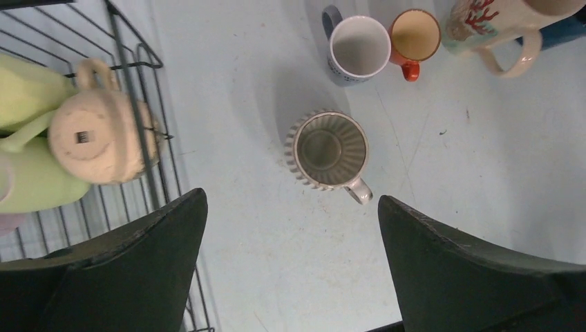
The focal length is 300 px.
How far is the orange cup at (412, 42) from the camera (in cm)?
37.8
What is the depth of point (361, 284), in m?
0.424
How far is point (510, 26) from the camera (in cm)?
31.6
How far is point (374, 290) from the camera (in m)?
0.426
